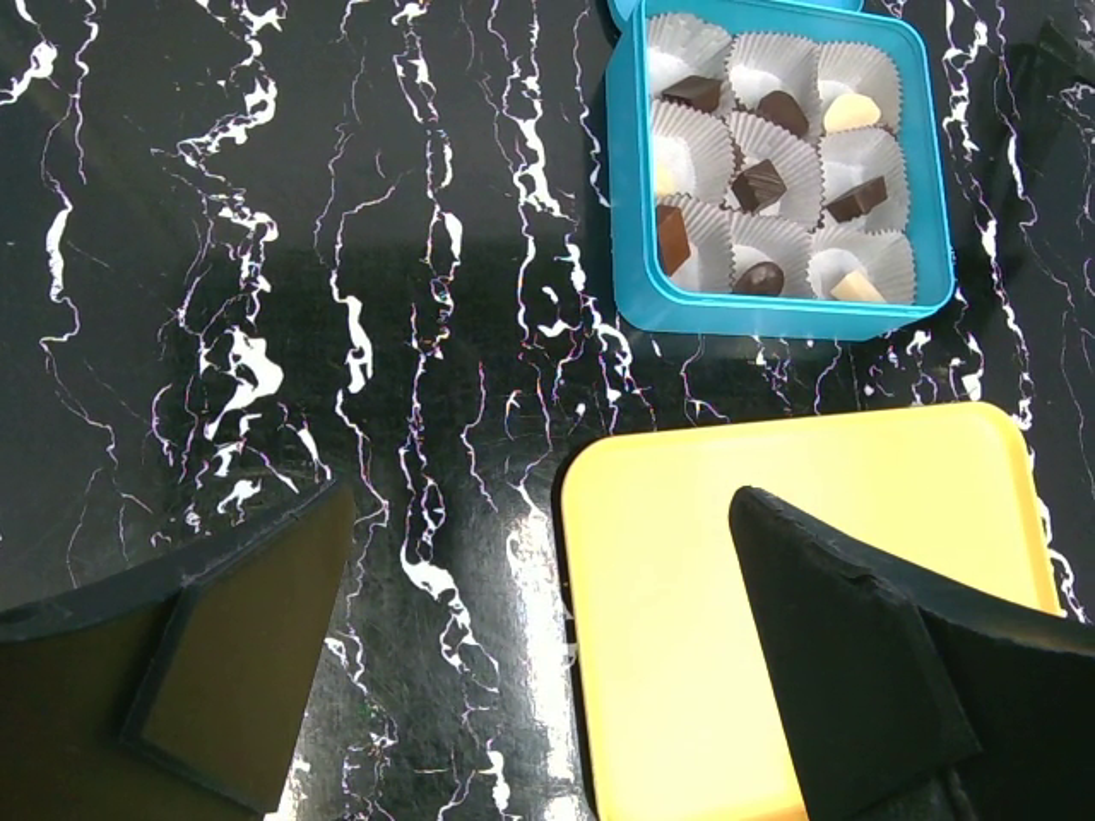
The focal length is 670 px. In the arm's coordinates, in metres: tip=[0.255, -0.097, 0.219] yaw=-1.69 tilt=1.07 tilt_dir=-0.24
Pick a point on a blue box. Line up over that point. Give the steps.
Blue box: at (652, 303)
Spot straight below the gripper: (457, 524)
Offset right in the image ≈ 0.095 m
Offset up in the image ≈ 0.116 m
Image right, in the arm's axes = (cos(yaw), sin(yaw)) = (cos(-1.69), sin(-1.69)) = (-0.119, -0.993)
Image up, in the arm's axes = (-sin(yaw), cos(yaw)) = (0.993, -0.119)
Move = offset right · image right + offset up · image up = 0.095 · (-0.119, -0.993) + 0.116 · (0.993, -0.119) = (0.104, -0.108) m
Goal = tip + move = (0.255, -0.097) + (0.104, -0.108) = (0.359, -0.205) m
Length of the move = √(0.104² + (-0.108)²) = 0.150 m
Lined up before moving (within 0.02 m)? 0.150 ≥ 0.02, so no
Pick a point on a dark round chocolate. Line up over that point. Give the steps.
Dark round chocolate: at (762, 281)
Spot straight below the gripper: (457, 524)
Offset right in the image ≈ 0.171 m
Offset up in the image ≈ 0.143 m
Image right, in the arm's axes = (cos(yaw), sin(yaw)) = (cos(-1.69), sin(-1.69)) = (-0.119, -0.993)
Image up, in the arm's axes = (-sin(yaw), cos(yaw)) = (0.993, -0.119)
Move = offset right · image right + offset up · image up = 0.171 · (-0.119, -0.993) + 0.143 · (0.993, -0.119) = (0.122, -0.187) m
Goal = tip + move = (0.255, -0.097) + (0.122, -0.187) = (0.377, -0.284) m
Length of the move = √(0.122² + (-0.187)²) = 0.223 m
Lined up before moving (within 0.02 m)? 0.223 ≥ 0.02, so no
